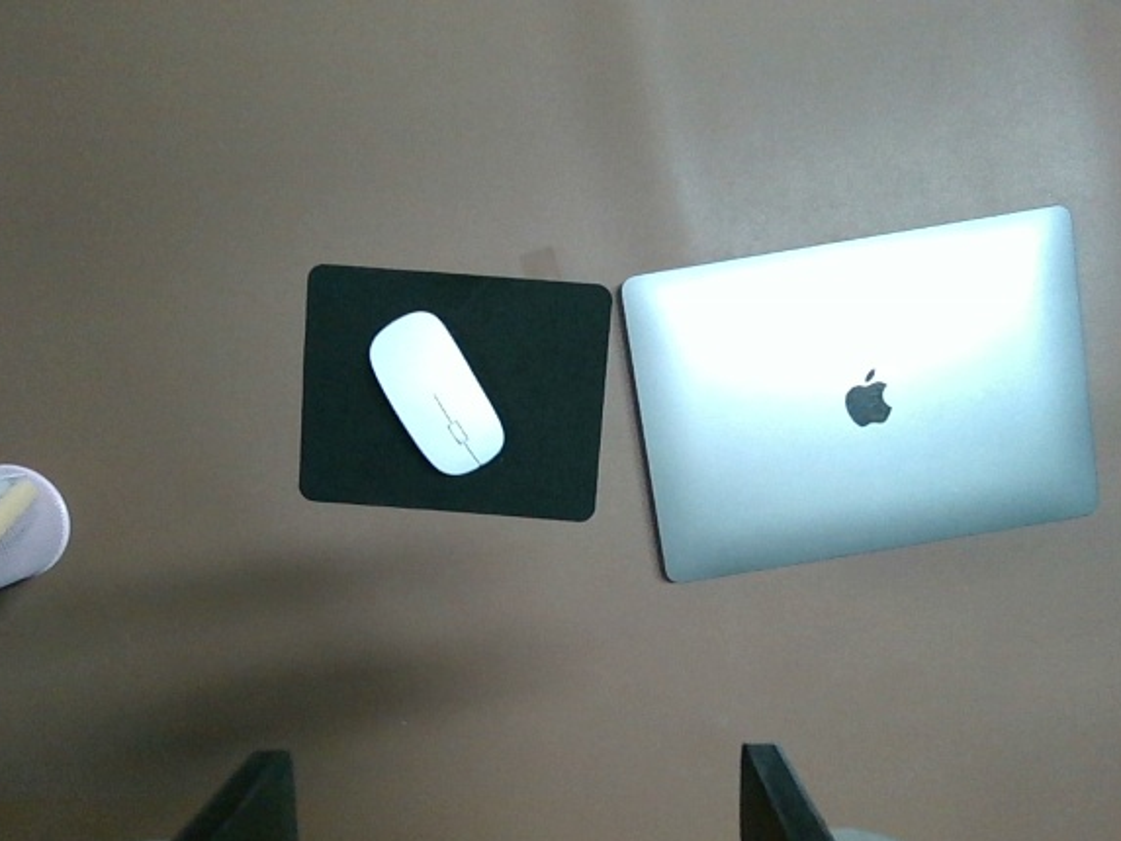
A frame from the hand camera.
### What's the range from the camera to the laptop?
I'd estimate 510 mm.

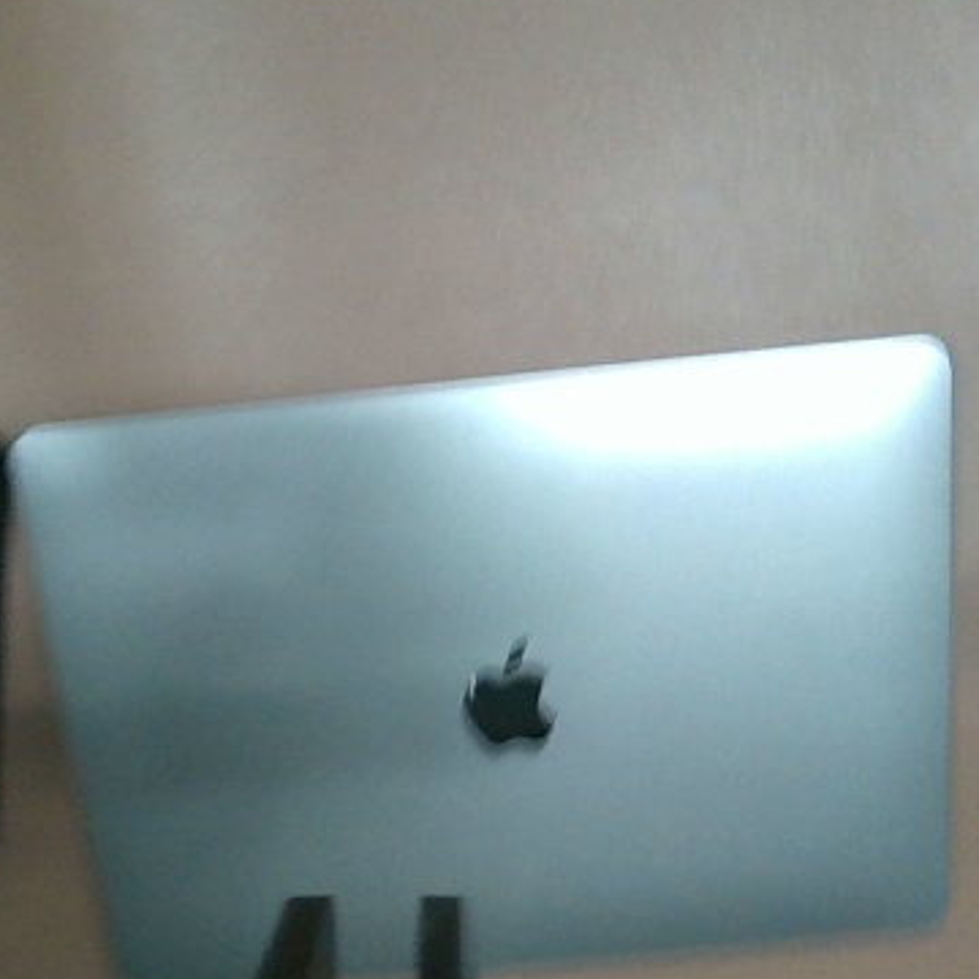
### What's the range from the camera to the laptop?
I'd estimate 355 mm.

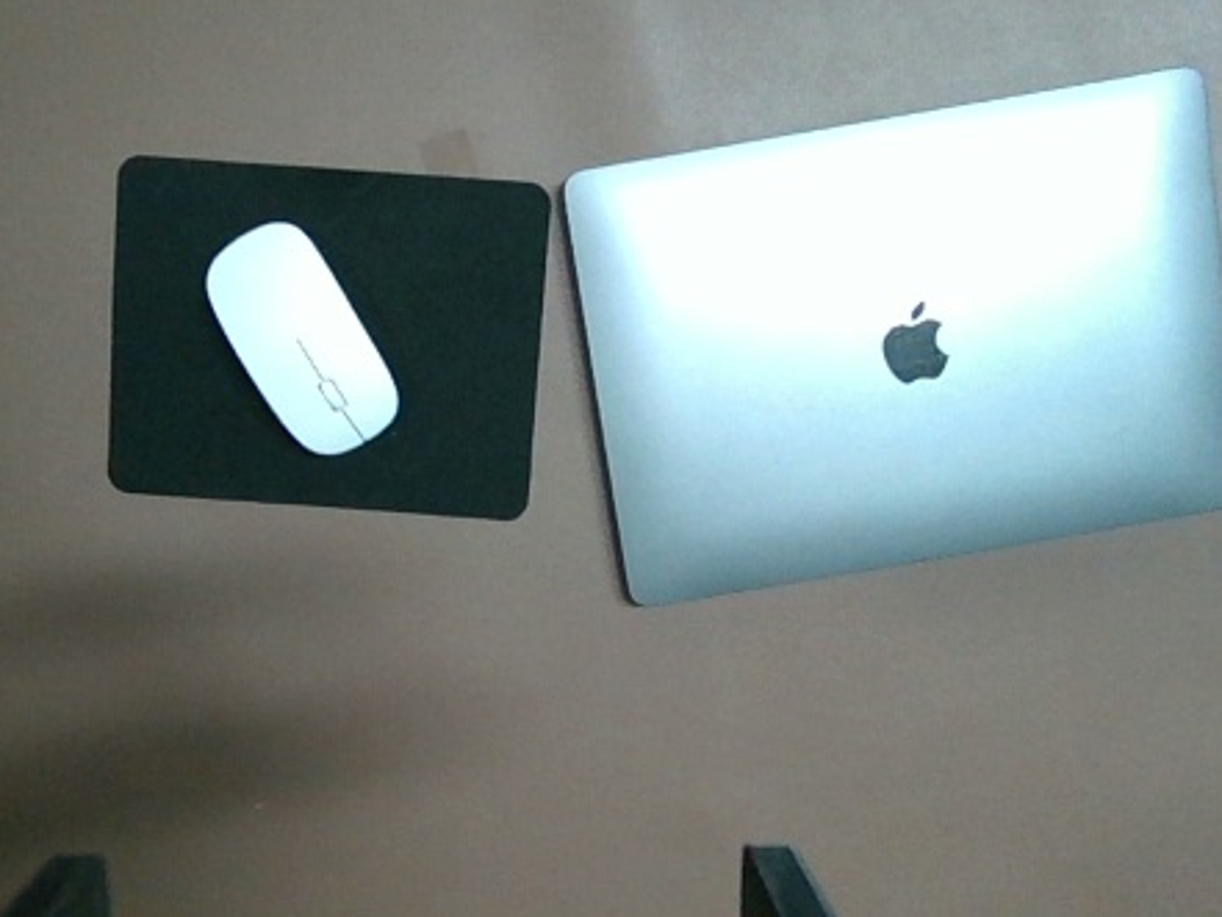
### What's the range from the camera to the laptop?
I'd estimate 509 mm.

